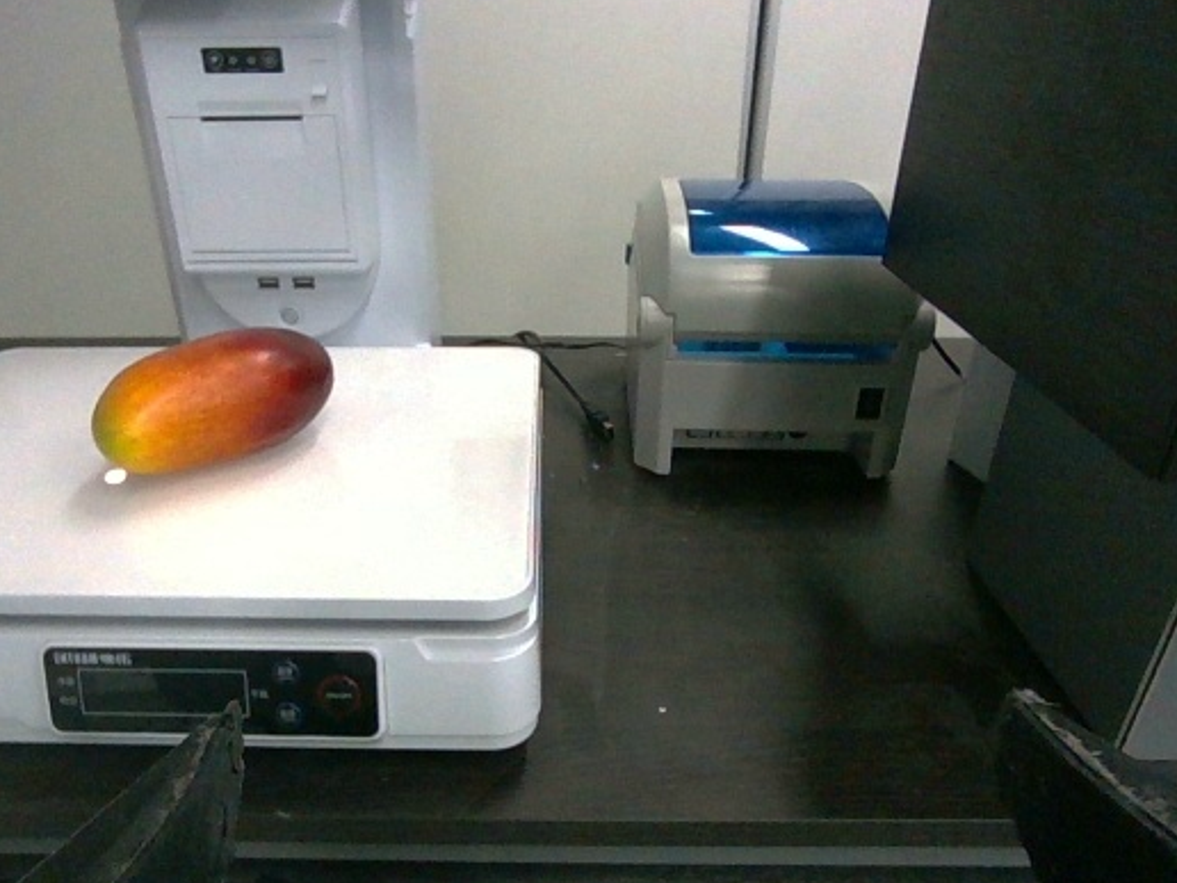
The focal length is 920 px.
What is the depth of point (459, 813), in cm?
36.6
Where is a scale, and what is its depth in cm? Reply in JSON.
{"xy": [53, 642], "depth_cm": 35.0}
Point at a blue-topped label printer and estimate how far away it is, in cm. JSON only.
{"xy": [776, 338], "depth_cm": 56.4}
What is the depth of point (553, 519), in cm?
57.0
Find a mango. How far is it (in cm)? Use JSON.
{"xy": [210, 398], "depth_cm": 40.7}
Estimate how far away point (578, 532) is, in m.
0.557
